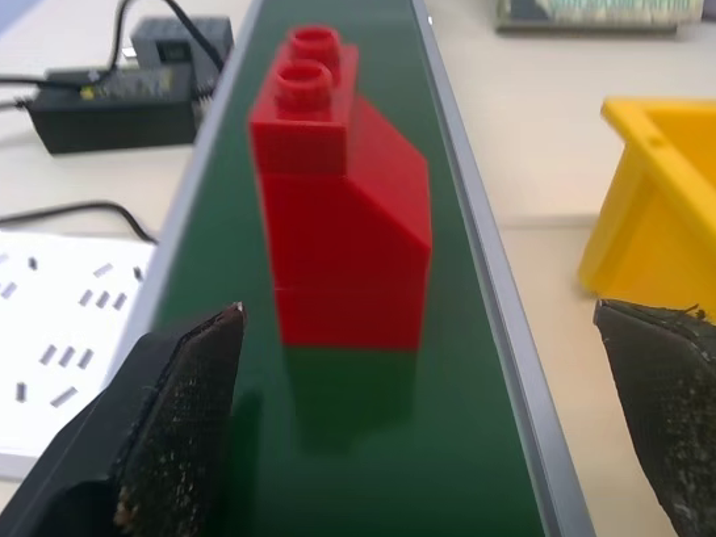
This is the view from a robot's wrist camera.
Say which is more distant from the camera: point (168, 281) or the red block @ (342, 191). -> Point (168, 281) lies farther out.
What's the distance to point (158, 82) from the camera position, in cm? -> Depth: 31.8 cm.
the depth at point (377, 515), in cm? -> It's roughly 9.1 cm from the lens.
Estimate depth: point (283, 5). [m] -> Roughly 0.287 m.
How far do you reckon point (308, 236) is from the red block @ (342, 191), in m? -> Around 0.012 m, point to point.
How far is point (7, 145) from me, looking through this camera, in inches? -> Its depth is about 12.7 in.
